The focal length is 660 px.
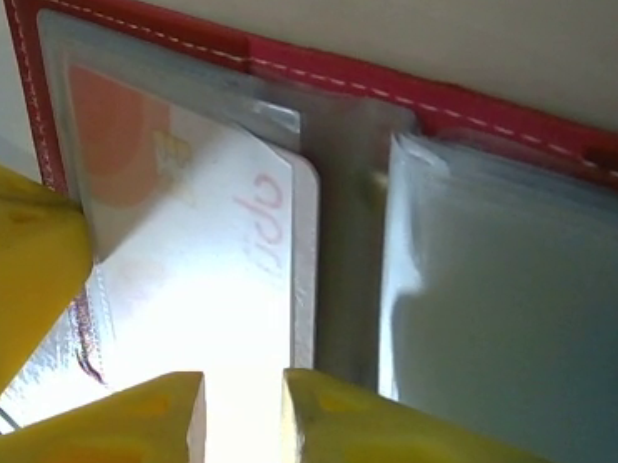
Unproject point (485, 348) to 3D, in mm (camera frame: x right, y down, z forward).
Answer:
(21, 14, 83)

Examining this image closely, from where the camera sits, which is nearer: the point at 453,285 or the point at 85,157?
the point at 453,285

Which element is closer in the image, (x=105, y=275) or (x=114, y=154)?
(x=114, y=154)

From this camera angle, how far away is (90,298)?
0.146 meters

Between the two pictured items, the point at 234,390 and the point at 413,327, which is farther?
the point at 234,390

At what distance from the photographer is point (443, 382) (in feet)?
0.294

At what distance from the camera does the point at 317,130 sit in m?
0.083

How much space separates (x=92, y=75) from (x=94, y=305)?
6.2 cm

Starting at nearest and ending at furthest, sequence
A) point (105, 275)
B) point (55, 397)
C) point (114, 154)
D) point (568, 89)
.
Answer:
1. point (568, 89)
2. point (114, 154)
3. point (105, 275)
4. point (55, 397)

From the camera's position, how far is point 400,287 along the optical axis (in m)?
0.085

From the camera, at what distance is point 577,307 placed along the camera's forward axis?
0.238ft

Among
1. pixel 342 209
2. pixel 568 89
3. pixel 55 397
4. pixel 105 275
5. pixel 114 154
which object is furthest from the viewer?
pixel 55 397

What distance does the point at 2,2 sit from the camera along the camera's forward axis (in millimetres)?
117

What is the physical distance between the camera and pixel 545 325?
0.076 metres

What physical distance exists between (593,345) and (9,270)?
0.290 ft

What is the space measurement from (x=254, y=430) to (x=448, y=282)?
0.065m

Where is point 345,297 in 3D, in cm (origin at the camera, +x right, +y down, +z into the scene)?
(0.5, 0.9, 9.6)

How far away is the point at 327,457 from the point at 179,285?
5.6cm

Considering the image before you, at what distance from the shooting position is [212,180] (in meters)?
0.098

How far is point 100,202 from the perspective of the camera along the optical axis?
0.121 meters

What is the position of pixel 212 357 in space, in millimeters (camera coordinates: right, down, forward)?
(-18, 23, 124)
